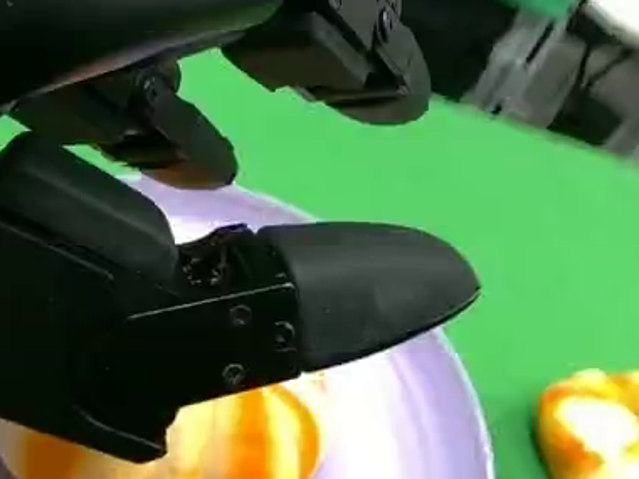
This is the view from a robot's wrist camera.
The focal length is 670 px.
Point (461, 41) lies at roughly 89.6 cm from the camera.
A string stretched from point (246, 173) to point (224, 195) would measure 7.4 cm.
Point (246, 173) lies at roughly 36.6 cm from the camera.
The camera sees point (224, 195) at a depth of 29.4 cm.
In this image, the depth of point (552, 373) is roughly 33.8 cm.
